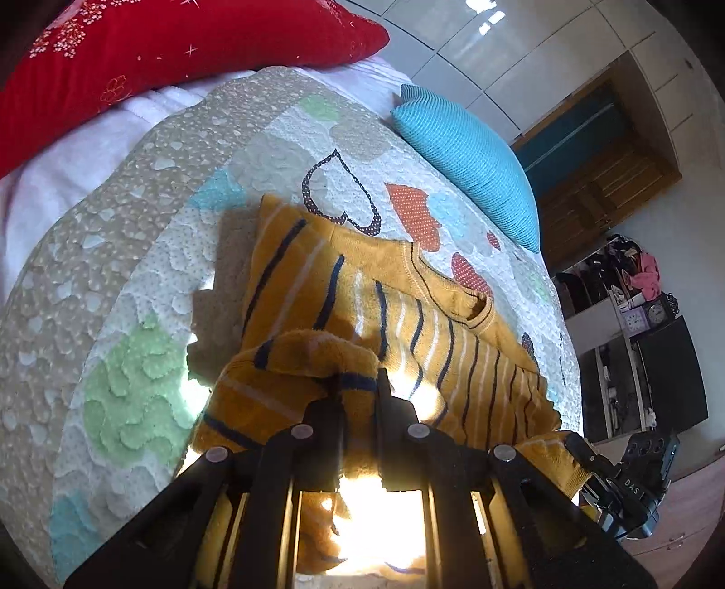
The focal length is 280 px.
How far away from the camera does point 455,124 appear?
1.343 feet

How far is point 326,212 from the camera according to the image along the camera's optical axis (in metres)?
0.271

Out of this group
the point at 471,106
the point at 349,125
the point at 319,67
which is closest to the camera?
the point at 349,125

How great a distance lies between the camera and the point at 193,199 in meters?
0.182

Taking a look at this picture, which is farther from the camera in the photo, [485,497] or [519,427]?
[519,427]

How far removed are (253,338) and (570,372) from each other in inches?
24.62

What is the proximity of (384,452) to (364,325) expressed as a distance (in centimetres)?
11.8

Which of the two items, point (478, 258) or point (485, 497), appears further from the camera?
point (478, 258)

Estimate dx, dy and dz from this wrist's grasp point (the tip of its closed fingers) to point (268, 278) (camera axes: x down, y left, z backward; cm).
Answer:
(-5.0, 5.7, -3.7)

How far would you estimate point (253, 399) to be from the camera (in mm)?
108

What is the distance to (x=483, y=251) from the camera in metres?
0.435

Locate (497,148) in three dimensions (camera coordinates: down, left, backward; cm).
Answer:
(-31.2, -27.9, -45.0)

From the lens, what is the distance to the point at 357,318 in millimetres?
188

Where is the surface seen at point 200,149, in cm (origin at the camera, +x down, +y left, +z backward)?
(-14.3, 14.9, -19.9)

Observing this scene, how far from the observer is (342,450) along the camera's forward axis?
7.8cm

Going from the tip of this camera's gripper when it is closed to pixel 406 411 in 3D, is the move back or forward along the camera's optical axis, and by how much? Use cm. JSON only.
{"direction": "back", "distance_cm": 3.7}

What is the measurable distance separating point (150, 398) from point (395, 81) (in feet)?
3.665

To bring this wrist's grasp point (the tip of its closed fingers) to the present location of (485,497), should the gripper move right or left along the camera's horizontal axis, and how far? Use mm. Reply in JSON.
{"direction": "right", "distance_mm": 37}

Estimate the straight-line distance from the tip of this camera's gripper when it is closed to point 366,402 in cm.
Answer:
2.6

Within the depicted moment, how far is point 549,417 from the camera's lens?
0.281m

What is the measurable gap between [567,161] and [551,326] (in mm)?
3153

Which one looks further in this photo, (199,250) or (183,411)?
(199,250)

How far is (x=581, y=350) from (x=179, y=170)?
6.576 feet

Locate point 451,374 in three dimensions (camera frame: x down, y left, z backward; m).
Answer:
(0.065, -0.083, -0.235)

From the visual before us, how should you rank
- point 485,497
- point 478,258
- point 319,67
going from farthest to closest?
point 319,67
point 478,258
point 485,497

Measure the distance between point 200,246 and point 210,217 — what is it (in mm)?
29

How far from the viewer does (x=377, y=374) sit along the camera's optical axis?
0.118 m
